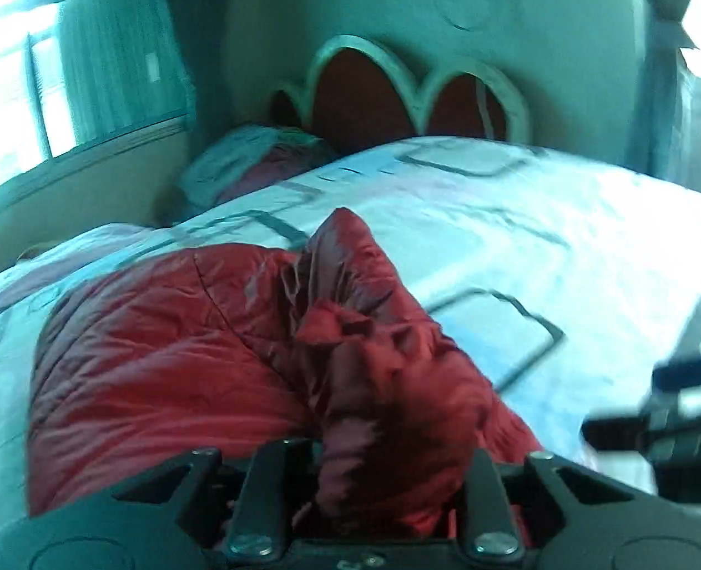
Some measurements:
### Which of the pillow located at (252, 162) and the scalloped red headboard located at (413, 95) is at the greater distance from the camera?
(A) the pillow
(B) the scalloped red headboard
(A) the pillow

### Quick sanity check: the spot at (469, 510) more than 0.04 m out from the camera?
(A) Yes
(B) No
(A) Yes

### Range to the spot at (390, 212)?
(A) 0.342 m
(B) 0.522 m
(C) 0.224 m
(B) 0.522 m

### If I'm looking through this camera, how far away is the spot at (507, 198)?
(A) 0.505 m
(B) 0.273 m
(A) 0.505 m

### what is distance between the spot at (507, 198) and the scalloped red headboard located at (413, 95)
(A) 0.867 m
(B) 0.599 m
(A) 0.867 m

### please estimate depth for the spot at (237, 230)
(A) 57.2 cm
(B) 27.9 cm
(A) 57.2 cm

